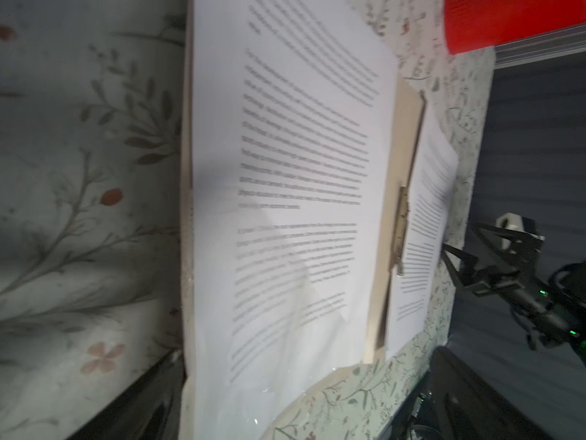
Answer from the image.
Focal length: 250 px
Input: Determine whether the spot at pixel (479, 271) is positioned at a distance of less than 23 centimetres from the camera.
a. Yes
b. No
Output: b.
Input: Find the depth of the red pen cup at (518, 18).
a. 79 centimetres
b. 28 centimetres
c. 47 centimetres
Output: b.
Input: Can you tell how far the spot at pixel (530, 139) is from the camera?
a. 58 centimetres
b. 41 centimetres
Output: a.
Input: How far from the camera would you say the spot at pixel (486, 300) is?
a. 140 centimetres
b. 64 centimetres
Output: b.
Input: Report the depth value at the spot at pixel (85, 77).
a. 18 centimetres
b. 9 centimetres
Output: b.
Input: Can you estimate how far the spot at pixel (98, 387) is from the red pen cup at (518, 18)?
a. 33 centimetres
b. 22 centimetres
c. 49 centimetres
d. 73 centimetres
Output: c.
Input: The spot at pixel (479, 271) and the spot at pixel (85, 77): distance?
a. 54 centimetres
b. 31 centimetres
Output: a.
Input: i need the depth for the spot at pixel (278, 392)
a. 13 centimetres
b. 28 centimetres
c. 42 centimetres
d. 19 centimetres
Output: d.
